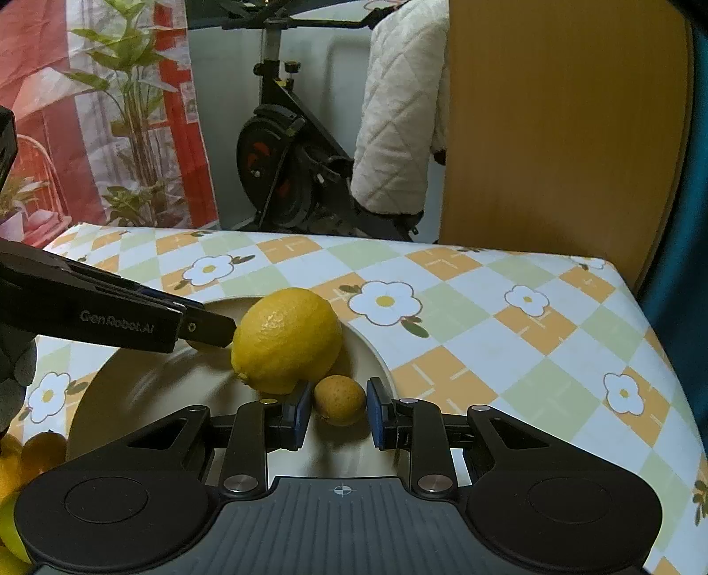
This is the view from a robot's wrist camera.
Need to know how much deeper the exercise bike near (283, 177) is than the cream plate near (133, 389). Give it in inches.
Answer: Approximately 37.2 inches.
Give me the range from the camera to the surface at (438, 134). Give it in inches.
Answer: That's 21.7 inches.
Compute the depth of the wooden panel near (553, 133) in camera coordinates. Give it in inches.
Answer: It's about 11.1 inches away.
